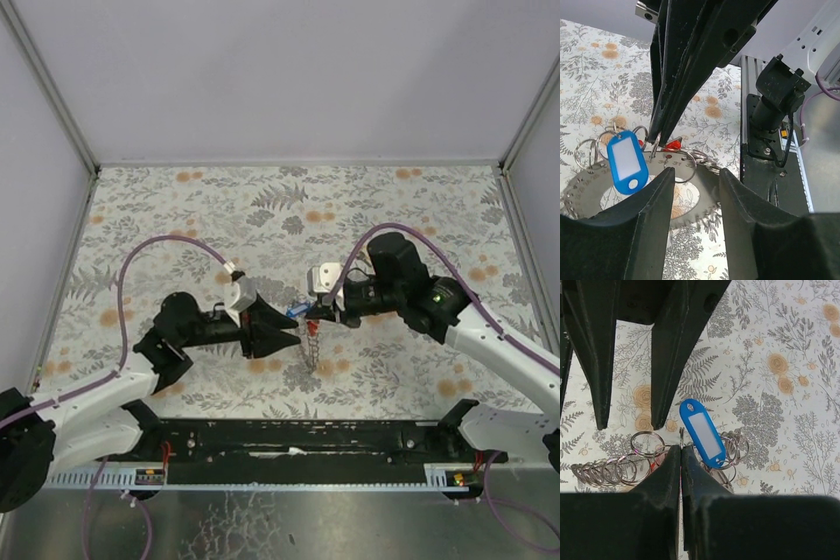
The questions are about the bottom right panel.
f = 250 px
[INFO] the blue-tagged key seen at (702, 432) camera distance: 159 mm.
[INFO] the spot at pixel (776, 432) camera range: 409 mm.
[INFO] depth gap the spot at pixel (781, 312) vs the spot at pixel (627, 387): 113 mm.
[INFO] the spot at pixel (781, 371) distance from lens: 441 mm.
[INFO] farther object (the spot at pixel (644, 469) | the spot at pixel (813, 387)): The spot at pixel (813, 387).
